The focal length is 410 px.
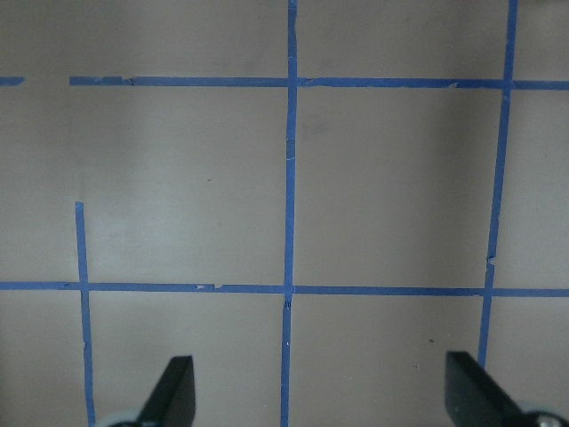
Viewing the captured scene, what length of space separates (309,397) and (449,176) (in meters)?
0.318

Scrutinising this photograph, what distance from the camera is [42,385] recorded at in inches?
20.49

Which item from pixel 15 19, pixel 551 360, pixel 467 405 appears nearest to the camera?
pixel 467 405

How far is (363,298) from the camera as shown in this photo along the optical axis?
0.497 meters

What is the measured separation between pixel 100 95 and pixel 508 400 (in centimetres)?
48.1

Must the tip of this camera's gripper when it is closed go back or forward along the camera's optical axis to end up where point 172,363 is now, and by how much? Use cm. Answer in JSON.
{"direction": "back", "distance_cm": 2.1}

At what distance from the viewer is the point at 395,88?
1.506ft

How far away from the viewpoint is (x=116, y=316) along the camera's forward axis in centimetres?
50.5

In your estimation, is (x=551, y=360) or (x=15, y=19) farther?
(x=551, y=360)

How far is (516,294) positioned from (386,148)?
0.236m

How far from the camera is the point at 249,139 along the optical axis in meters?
0.470

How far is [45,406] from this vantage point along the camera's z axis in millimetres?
525

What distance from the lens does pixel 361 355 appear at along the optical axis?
509 millimetres

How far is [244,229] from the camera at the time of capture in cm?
48.6

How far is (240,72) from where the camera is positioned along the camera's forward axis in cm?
45.9

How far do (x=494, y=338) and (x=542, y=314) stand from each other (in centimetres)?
6.4

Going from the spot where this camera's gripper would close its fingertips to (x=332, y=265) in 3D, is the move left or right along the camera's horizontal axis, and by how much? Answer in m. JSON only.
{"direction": "right", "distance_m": 0.043}

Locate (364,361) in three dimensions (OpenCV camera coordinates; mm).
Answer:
(97, 182, 510)

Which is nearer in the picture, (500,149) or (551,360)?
(500,149)

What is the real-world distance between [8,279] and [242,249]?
0.944ft

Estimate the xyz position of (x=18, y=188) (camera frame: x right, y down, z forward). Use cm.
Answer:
(-31.4, -3.0, 48.2)

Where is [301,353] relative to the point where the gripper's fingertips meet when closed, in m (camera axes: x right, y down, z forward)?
(0.007, 0.115, 0.349)

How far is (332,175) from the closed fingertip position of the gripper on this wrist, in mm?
333

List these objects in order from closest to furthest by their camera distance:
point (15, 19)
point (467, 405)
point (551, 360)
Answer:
point (467, 405) < point (15, 19) < point (551, 360)

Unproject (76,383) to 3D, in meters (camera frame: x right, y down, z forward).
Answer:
(-0.265, 0.215, 0.519)

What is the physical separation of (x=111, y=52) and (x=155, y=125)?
0.092 m
